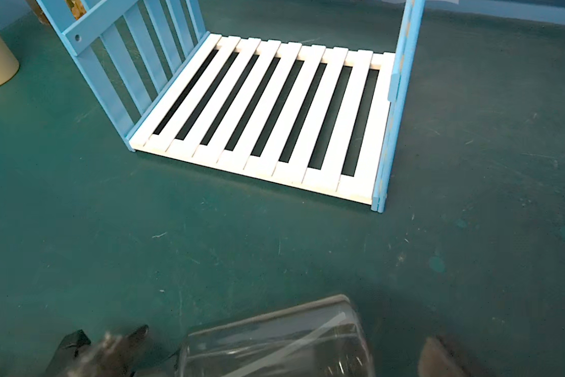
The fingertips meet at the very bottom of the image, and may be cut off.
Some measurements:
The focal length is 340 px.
Q1. Robot, how far forward along the gripper's axis is the white-slatted blue shelf rack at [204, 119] from your fingertips?
A1. roughly 33.4 centimetres

Q2. Camera view: the white-slatted blue shelf rack left or right of the gripper?
A2. left

